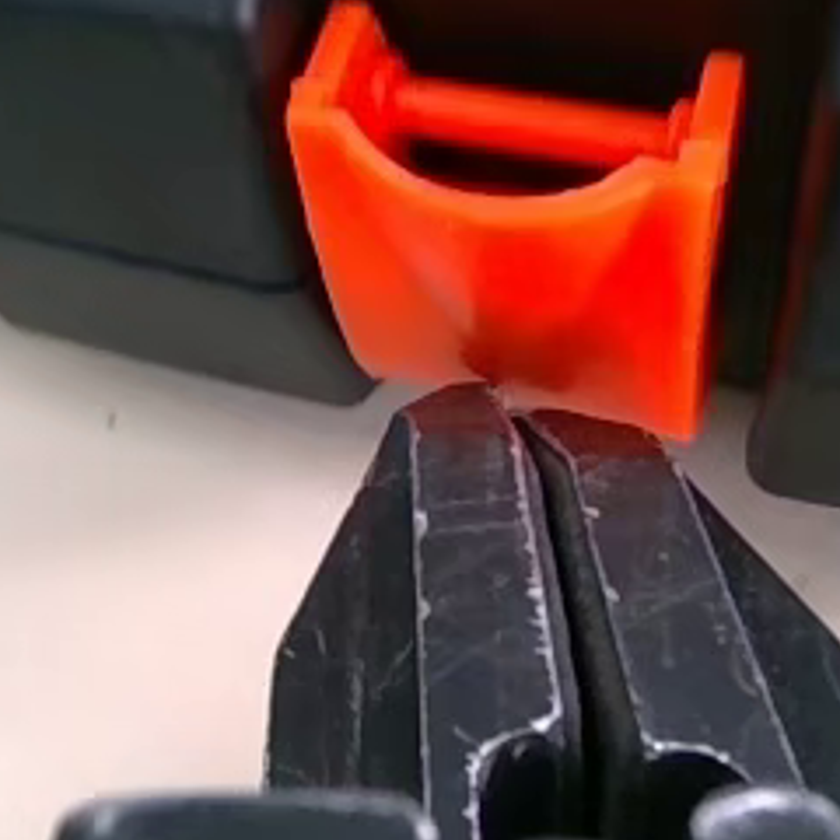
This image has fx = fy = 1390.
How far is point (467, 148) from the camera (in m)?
0.089
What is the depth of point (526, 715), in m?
0.061
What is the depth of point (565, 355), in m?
0.088
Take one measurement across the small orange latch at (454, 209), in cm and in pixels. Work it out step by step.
True span ≈ 2.6 cm
Edges: (299, 188), (718, 247)
Apparent span = √((718 − 299)² + (247 − 188)²) = 423 px
